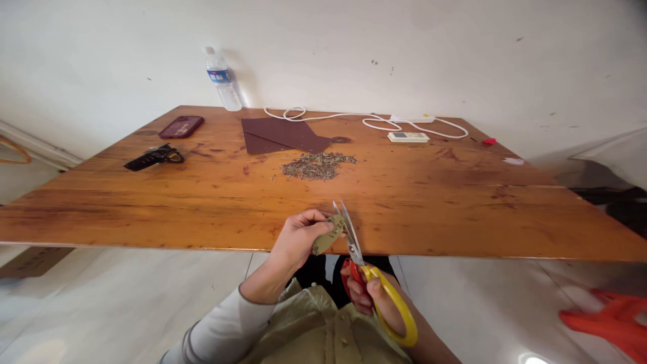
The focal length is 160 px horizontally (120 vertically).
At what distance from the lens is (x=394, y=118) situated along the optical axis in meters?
0.602

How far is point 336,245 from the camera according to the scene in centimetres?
26.5

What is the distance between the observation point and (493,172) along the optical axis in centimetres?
42.1

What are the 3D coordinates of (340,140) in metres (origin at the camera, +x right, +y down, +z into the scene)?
(0.075, -0.174, 0.498)

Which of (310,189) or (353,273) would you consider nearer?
(353,273)

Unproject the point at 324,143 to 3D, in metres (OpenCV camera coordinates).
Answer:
(0.023, -0.157, 0.481)

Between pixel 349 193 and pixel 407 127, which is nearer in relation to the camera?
pixel 349 193

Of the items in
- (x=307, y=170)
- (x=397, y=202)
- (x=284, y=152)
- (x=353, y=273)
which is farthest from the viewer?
(x=284, y=152)

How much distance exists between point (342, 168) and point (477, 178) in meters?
0.342

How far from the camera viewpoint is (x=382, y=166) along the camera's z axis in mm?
420

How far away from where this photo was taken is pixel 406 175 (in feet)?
1.300

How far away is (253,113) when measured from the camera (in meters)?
0.616

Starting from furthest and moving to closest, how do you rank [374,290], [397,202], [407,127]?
[407,127] → [397,202] → [374,290]

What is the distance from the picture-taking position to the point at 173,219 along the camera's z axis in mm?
289

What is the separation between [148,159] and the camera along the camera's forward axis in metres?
0.373

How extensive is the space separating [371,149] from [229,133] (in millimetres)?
453

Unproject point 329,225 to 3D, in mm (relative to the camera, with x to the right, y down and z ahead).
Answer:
(19, 86, 239)

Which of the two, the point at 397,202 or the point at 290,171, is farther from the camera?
the point at 290,171

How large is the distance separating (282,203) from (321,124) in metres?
0.422

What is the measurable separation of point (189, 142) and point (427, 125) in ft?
2.646

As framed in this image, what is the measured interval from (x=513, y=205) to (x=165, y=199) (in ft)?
2.413

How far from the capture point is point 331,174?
385mm

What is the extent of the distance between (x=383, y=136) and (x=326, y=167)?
0.282 m
